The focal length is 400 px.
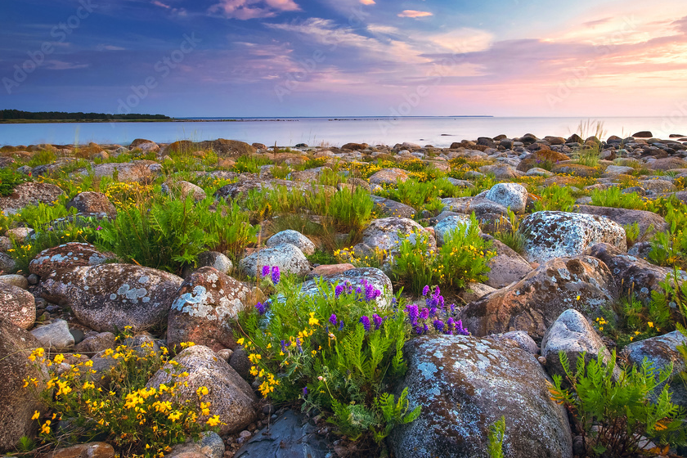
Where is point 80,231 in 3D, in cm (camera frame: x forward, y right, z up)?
(519, -325, -3)

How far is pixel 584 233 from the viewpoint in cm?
563

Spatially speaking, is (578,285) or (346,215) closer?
(578,285)

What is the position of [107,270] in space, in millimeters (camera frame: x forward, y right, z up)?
(4126, -2318, -403)

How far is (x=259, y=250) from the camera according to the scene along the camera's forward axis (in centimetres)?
471

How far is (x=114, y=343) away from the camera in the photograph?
354 centimetres

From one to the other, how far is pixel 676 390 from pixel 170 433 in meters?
3.42

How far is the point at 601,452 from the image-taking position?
2.16 metres

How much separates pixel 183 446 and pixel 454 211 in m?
5.75

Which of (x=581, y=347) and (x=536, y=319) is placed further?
(x=536, y=319)

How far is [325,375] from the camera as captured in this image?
2587mm

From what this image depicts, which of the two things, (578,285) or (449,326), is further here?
(578,285)

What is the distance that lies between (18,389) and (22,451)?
380 mm

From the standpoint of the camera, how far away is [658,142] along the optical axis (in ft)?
119

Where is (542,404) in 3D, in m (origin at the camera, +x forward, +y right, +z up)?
(2.48, 1.26, -1.10)

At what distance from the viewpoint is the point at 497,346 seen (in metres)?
2.87

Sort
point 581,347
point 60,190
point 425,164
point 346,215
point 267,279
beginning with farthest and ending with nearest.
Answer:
point 425,164
point 60,190
point 346,215
point 267,279
point 581,347

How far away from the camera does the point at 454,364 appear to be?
2.64 metres

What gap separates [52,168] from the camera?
1163cm

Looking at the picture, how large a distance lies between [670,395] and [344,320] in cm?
202

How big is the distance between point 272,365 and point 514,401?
1.71 m

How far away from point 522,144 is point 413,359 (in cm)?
3862

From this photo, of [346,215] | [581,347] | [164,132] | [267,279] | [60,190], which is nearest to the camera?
[581,347]
